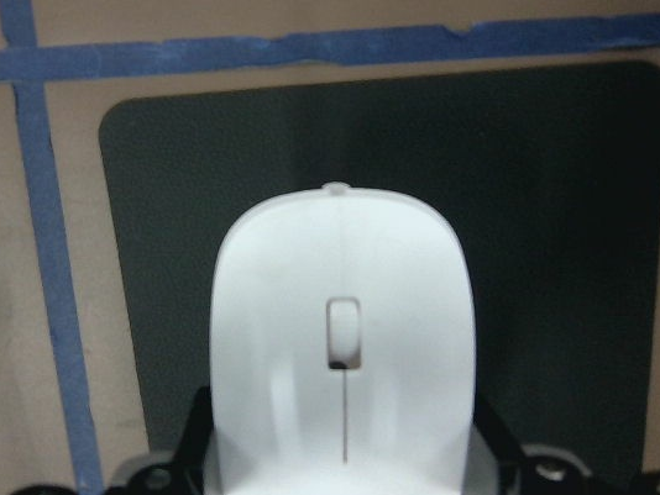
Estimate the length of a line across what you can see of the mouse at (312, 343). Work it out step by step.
Actual size ~ 5.8 cm
Opposite edges: (210, 343), (473, 343)
Size in the image = 473 - 210 = 263 px
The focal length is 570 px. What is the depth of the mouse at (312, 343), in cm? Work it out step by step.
Depth = focal length * actual size / size in the image = 570 * 5.8 / 263 = 12.6 cm
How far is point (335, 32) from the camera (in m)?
0.161
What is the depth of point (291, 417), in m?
0.128
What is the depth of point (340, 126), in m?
0.167
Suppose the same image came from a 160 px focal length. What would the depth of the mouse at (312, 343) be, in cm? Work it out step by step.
Depth = focal length * actual size / size in the image = 160 * 5.8 / 263 = 3.5 cm
